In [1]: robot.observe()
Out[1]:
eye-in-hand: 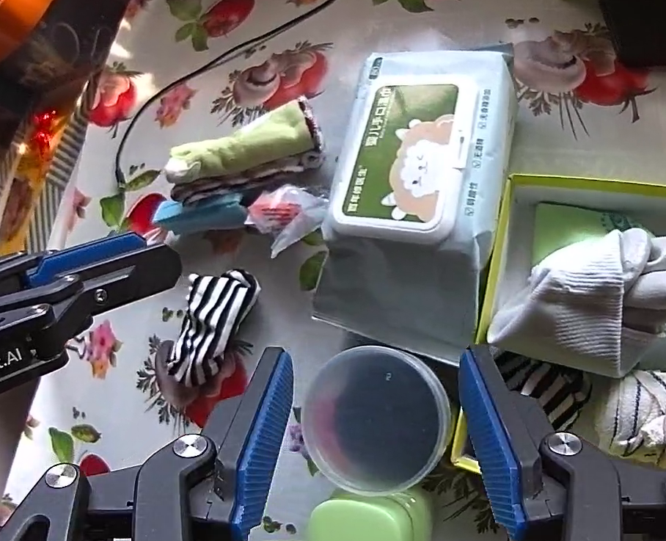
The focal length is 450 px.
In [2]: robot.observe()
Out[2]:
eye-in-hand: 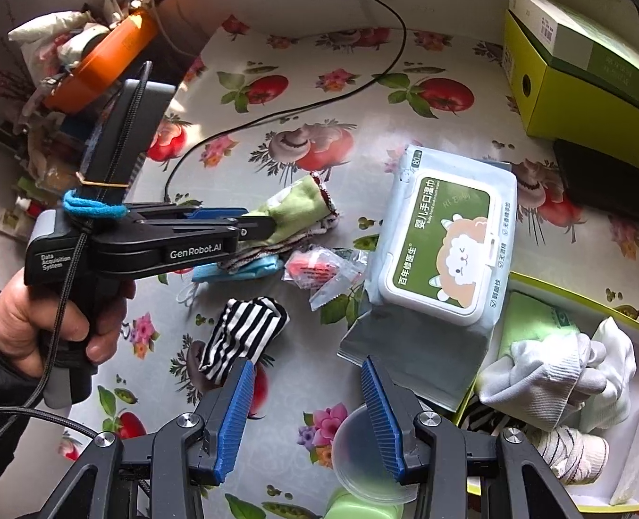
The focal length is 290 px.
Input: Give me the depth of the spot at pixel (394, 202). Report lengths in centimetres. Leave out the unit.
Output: 19.1
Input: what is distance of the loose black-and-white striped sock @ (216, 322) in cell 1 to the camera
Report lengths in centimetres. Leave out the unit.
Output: 28.6
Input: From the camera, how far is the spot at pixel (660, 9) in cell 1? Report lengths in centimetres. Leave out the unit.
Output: 22.2
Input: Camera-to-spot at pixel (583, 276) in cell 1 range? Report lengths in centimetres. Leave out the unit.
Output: 16.7
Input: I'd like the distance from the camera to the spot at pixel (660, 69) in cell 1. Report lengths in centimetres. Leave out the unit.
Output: 22.4
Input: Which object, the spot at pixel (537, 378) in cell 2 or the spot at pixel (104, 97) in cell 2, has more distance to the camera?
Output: spot at pixel (104, 97) in cell 2
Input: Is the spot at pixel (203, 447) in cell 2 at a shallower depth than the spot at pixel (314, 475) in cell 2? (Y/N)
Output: Y
